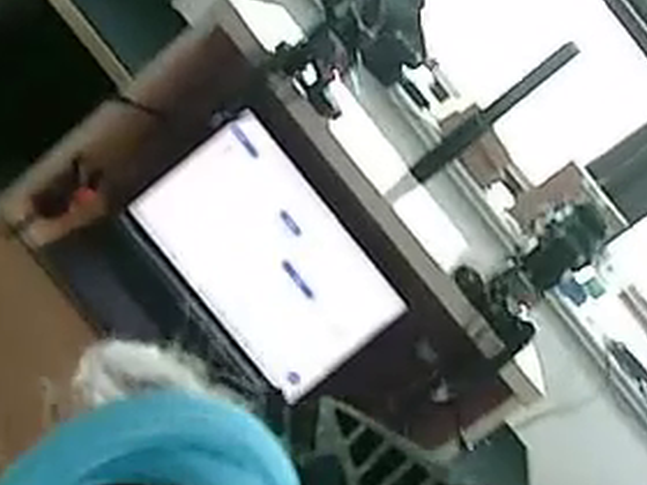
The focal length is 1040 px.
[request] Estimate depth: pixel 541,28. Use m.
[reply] 1.965 m
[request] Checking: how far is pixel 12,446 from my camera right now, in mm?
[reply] 1195 mm
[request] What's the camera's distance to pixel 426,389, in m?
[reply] 1.287 m
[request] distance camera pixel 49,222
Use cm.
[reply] 121.1 cm
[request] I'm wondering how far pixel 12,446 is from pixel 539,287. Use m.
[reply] 0.623 m
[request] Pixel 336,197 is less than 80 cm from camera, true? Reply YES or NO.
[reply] NO
